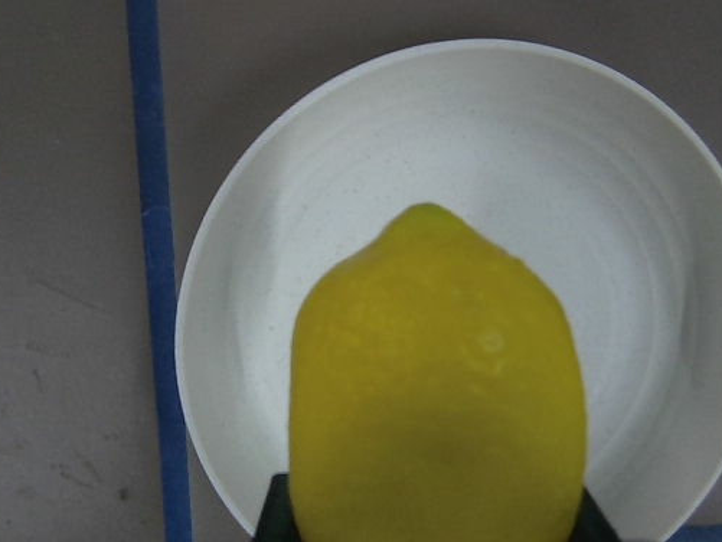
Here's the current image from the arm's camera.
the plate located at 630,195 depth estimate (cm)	23.7
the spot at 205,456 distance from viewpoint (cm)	22.0
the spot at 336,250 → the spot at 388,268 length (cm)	11.3
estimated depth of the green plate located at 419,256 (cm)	Not in view
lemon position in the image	438,417
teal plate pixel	No teal plate in view
